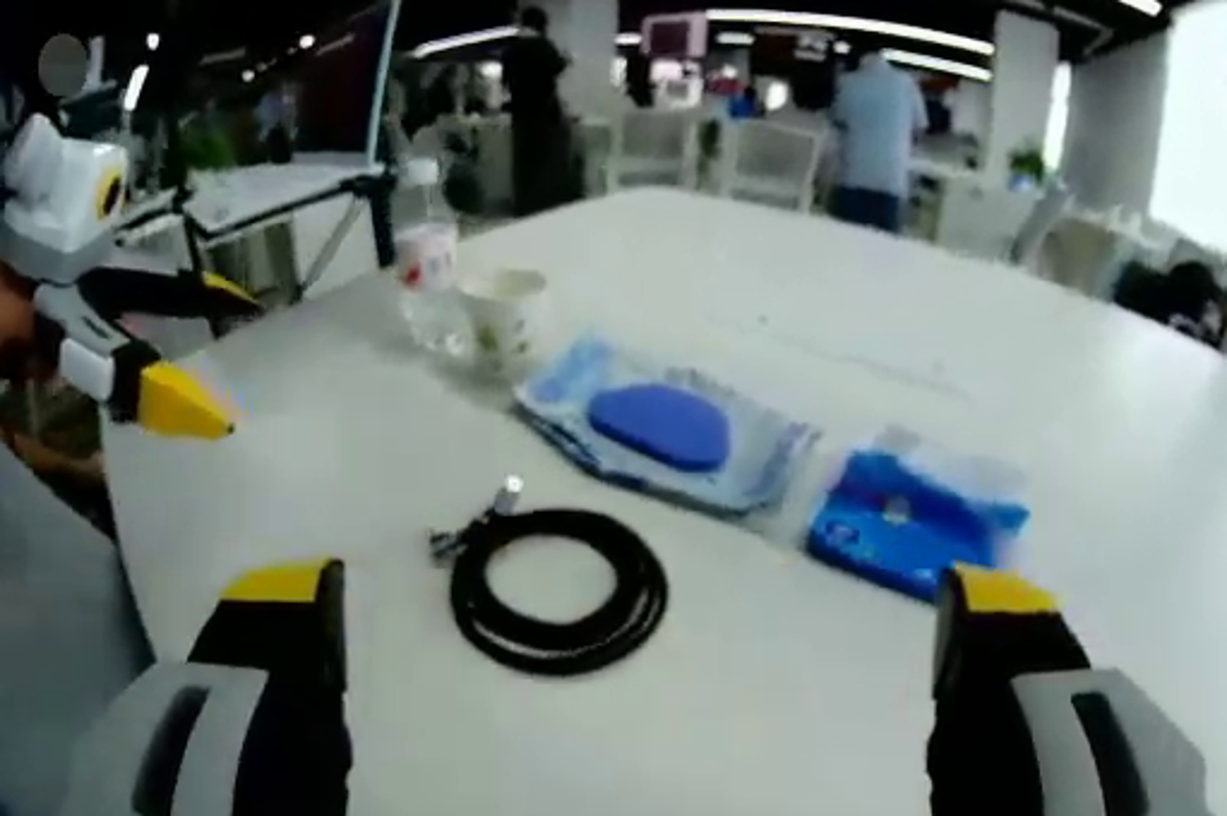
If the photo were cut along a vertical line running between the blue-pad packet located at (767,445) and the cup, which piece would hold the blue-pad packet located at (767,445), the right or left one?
right
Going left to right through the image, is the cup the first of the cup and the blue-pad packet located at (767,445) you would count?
yes
